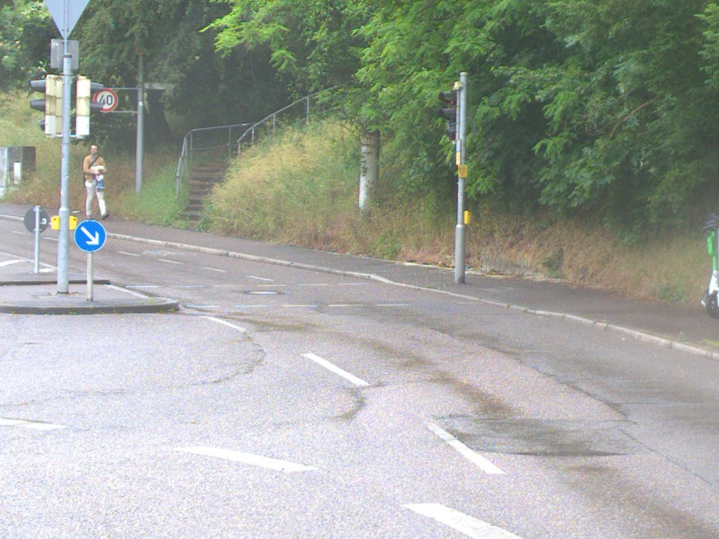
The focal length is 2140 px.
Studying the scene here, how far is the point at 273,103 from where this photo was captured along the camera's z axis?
5438 cm

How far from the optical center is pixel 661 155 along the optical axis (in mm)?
31866

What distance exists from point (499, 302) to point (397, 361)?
9963mm

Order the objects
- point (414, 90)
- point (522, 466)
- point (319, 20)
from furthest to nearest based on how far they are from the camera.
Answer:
1. point (319, 20)
2. point (414, 90)
3. point (522, 466)

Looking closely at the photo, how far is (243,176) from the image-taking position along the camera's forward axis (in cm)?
5067

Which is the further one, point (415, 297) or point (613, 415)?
point (415, 297)

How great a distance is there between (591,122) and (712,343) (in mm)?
12316

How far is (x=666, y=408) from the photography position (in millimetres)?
17149

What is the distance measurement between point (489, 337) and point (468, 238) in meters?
13.7

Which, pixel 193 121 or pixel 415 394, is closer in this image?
pixel 415 394

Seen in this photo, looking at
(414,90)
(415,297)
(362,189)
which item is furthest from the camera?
(362,189)

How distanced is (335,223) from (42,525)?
106 feet

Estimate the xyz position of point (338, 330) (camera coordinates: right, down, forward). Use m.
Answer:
(-0.24, 0.71, 25.01)

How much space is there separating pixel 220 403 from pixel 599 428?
124 inches

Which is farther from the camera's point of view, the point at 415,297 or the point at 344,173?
the point at 344,173

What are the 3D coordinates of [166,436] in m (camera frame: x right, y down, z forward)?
(-1.34, 1.15, 14.89)

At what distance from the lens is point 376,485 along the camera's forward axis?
12.5 m

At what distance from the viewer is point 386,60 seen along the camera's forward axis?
1465 inches

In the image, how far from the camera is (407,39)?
34502 mm

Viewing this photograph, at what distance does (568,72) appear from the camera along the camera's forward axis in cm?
3163

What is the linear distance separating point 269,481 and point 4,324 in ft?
43.8

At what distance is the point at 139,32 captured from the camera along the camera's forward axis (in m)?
52.3

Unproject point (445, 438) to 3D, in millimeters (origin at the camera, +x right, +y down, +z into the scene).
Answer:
(599, 1172, 14905)
